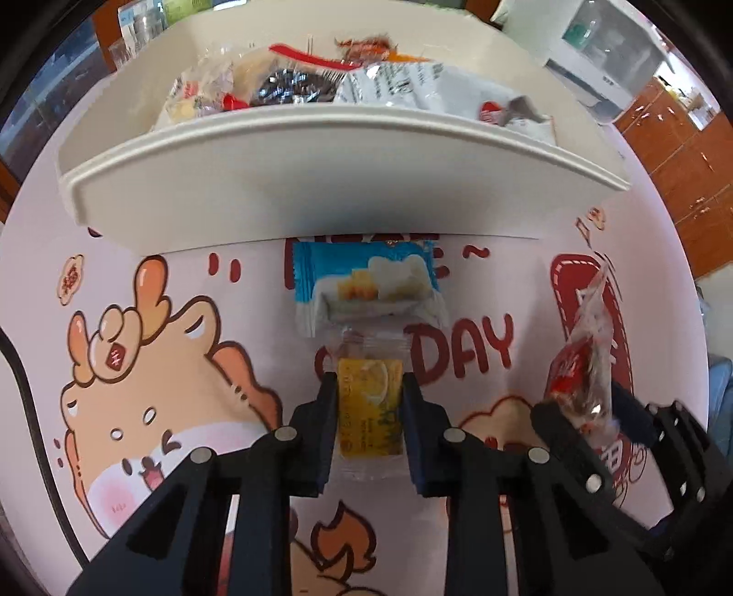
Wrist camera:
depth of the point at column 172, row 138 ... 6 cm
3D dist the point at column 386, row 171 to the point at column 172, row 138 ... 8 cm
the point at column 386, row 171 camera range ... 10 cm
